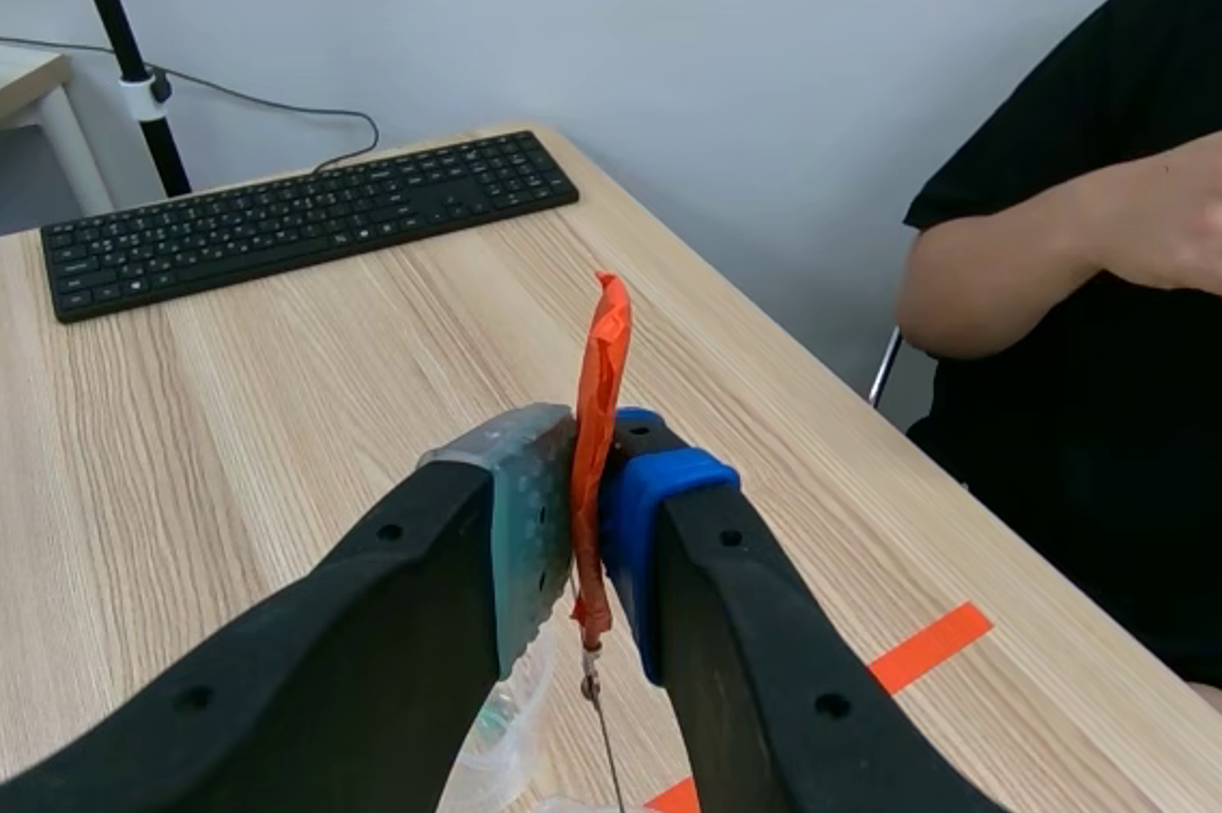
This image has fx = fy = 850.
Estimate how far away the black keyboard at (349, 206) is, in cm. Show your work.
Real size: about 41.4 cm
Edge pixels: (49, 276), (554, 160)
Size in pixels = sqrt((554 - 49)^2 + (276 - 160)^2) = 518 px
Distance = focal length * real size / size in pixels = 850 * 41.4 / 518 = 67.9 cm
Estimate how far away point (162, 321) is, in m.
0.613
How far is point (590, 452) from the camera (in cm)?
11.7
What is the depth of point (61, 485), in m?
0.503
